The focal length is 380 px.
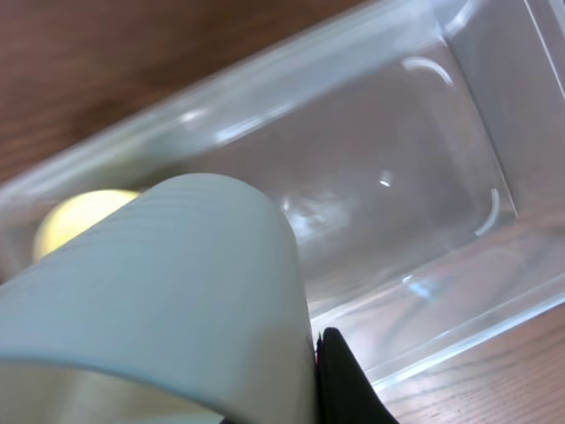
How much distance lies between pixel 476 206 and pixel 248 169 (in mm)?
178

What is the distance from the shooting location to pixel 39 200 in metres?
0.295

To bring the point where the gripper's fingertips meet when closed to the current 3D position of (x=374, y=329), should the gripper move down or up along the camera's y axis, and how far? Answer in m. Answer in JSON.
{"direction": "down", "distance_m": 0.060}

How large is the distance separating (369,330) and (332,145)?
149mm

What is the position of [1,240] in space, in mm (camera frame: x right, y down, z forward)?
(-212, 22, 300)

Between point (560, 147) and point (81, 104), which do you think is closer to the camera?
point (560, 147)

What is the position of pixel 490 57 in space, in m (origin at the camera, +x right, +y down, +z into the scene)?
(0.139, -0.104, 0.246)

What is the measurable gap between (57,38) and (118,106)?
0.205 ft

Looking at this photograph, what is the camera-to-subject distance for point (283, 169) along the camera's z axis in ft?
0.944

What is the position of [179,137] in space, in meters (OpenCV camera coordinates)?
(-0.075, -0.055, 0.286)

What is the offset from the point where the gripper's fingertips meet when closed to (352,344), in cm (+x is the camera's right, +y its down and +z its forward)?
(5.2, 7.2, 20.8)

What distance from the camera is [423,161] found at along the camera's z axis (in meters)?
0.285

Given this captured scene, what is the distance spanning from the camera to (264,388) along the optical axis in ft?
0.210

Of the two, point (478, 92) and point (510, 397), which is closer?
point (478, 92)

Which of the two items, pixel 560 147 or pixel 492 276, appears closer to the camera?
pixel 560 147

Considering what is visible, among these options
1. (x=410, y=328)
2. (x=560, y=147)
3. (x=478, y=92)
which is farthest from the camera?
(x=410, y=328)

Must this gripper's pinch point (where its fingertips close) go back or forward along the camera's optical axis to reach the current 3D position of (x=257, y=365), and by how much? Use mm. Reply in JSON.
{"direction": "back", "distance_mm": 33}

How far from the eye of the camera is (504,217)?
29.1 cm

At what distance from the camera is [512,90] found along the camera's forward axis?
239mm

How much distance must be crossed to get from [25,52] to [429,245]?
13.00 inches

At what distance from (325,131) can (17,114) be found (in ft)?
0.741

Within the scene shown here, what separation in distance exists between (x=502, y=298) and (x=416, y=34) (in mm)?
218

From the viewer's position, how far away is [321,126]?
0.931 feet

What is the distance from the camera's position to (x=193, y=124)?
28.5 centimetres

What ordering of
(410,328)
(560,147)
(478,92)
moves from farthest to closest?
(410,328) > (478,92) > (560,147)

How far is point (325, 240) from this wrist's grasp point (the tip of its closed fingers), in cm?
20.1

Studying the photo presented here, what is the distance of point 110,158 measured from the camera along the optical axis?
29.0cm
